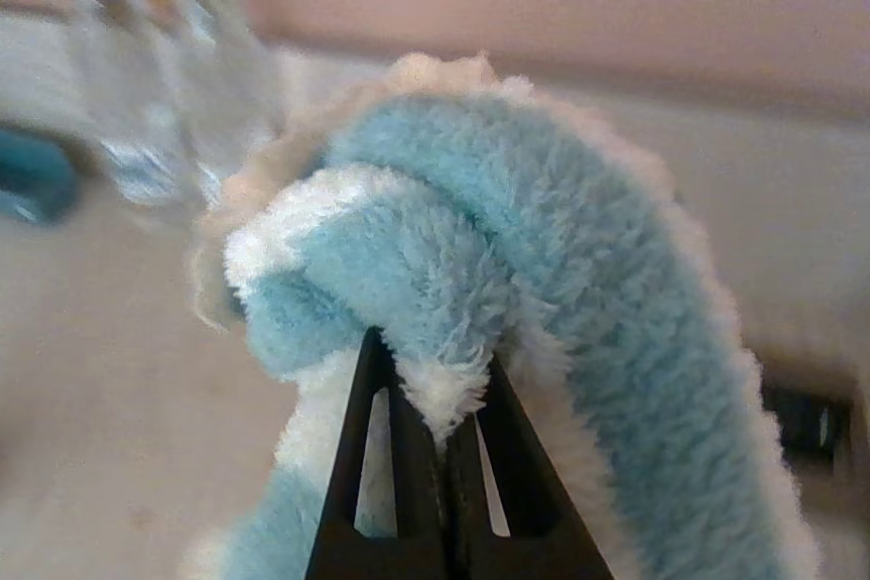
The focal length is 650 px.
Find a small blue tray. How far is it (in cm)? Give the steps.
Position in the image: (14, 178)
Edge pixels: (2, 213), (24, 133)
Size in the image = √((24 − 2)² + (213 − 133)²) = 83 px
Physical size ≈ 7.4 cm
Distance = focal length × physical size / size in the image = 650 × 7.4 / 83 = 58.0 cm
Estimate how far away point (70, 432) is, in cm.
43.5
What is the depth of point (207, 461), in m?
0.416
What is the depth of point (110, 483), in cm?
41.0
